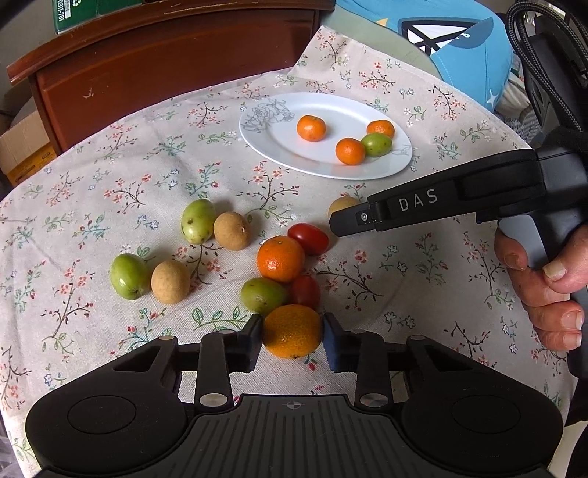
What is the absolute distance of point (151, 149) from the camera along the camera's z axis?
0.270 metres

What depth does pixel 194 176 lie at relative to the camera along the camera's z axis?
0.819 ft

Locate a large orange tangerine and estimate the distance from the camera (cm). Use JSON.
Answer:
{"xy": [293, 332], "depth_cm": 13.4}

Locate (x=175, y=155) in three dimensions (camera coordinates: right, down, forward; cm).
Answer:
(-13.0, -10.8, 26.7)

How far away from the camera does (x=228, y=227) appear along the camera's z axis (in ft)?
0.620

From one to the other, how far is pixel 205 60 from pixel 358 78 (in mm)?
238

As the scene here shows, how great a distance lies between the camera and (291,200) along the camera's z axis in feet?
0.789

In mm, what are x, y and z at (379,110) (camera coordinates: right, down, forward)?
(129, -221, 367)

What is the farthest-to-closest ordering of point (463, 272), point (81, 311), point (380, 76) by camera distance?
point (380, 76), point (463, 272), point (81, 311)

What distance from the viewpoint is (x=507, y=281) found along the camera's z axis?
0.205 m

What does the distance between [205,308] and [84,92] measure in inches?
12.70

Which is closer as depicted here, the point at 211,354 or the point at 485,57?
the point at 211,354

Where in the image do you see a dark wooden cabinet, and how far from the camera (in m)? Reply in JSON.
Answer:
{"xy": [164, 59], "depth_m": 0.269}

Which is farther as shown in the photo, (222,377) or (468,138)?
(468,138)

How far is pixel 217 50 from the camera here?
307 millimetres

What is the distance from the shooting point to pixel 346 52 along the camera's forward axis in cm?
36.3

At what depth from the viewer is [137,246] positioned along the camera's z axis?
19.8cm

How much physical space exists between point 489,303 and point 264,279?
18.9 cm

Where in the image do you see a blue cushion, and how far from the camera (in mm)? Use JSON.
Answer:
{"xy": [458, 46], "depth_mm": 229}
